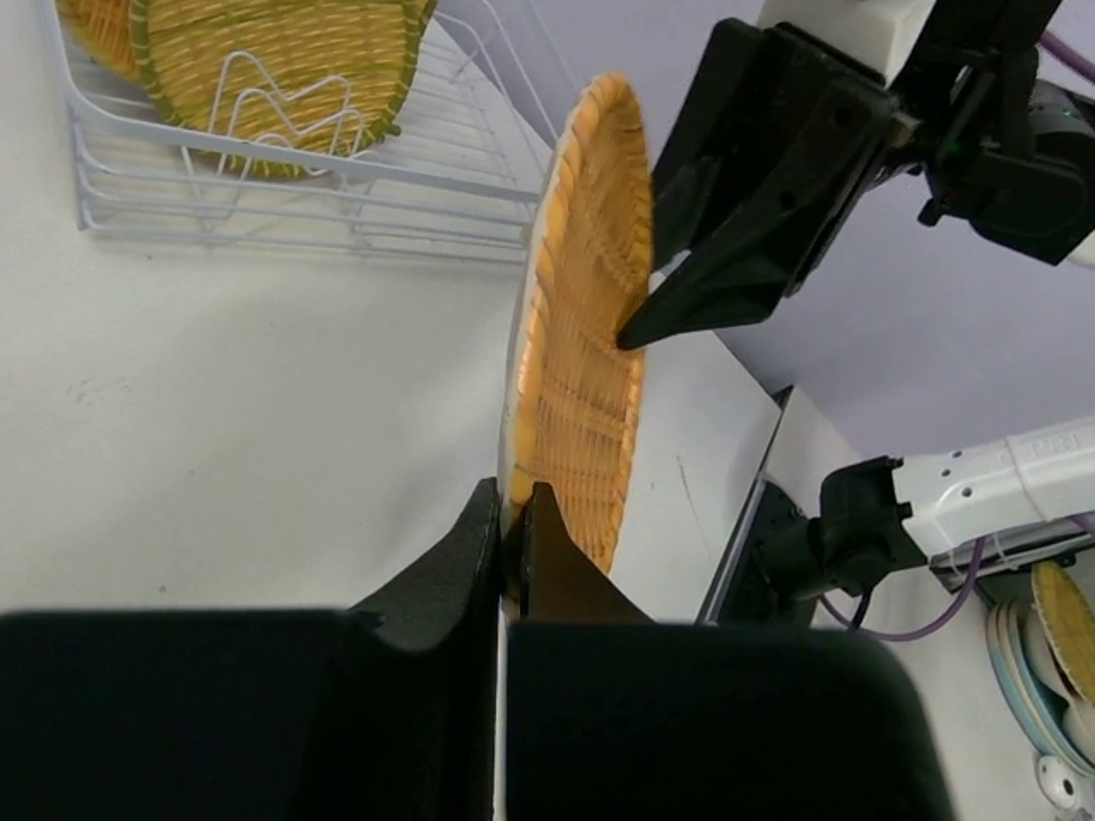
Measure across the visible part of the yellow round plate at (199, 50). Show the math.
Real size ≈ 17.1 cm
Opposite edges: (142, 77), (411, 77)
Size in the image = 411 - 142 = 269 px
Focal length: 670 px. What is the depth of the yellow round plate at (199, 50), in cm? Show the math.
Depth = focal length × real size / size in the image = 670 × 17.1 / 269 = 42.6 cm
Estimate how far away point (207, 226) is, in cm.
43.7
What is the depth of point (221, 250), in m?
0.43
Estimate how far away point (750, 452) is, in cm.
69.9
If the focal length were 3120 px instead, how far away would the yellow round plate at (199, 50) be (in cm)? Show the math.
Depth = focal length × real size / size in the image = 3120 × 17.1 / 269 = 198.3 cm
